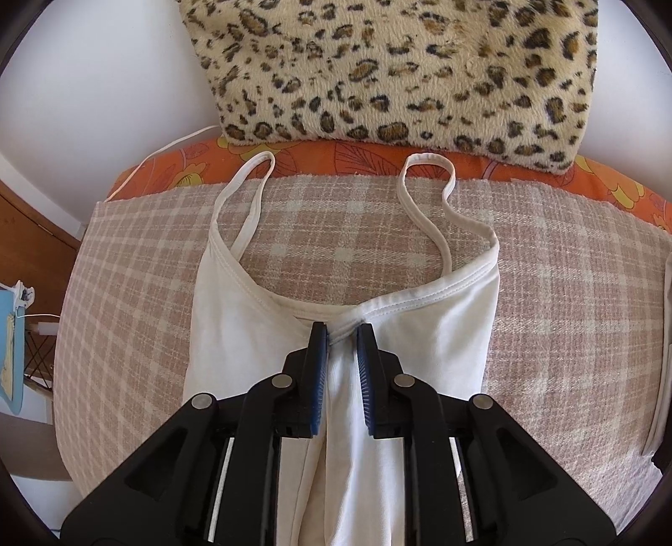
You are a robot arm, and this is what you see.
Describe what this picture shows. A black two-jawed gripper is at a white strappy top spread on a pinkish-beige plaid cover, with a leopard-print cushion and orange floral fabric behind it.
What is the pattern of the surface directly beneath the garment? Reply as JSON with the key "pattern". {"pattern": "plaid"}
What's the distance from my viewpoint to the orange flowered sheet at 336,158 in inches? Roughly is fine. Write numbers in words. Eight inches.
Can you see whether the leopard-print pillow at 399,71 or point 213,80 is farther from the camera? Point 213,80.
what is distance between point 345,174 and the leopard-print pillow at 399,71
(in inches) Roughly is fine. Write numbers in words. Four inches.
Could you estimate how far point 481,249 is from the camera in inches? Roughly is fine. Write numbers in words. Six inches.
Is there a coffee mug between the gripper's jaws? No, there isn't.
